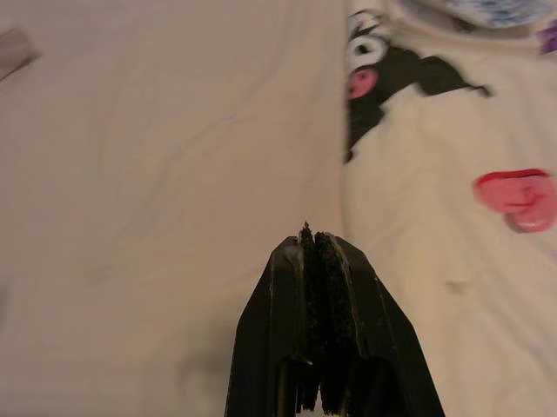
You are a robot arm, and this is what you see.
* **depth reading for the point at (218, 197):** 378 millimeters
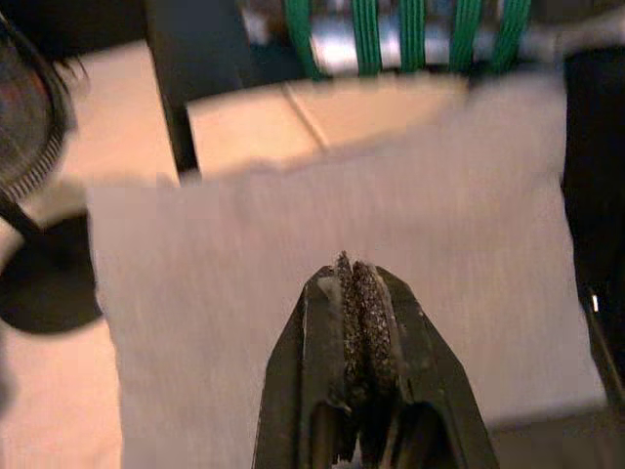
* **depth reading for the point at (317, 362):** 70 millimeters
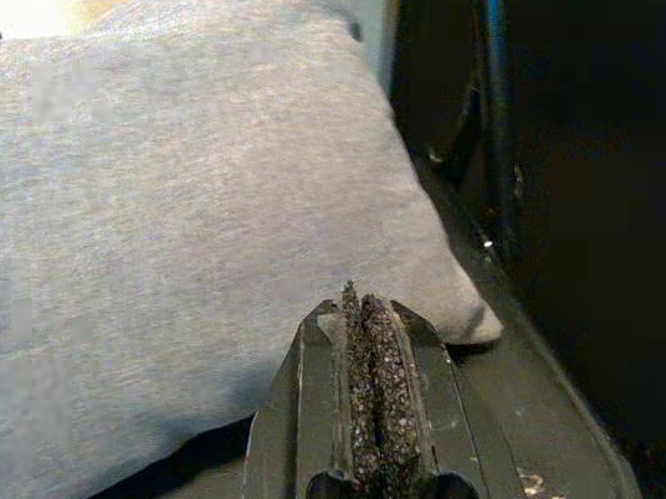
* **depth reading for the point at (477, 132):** 412 millimeters
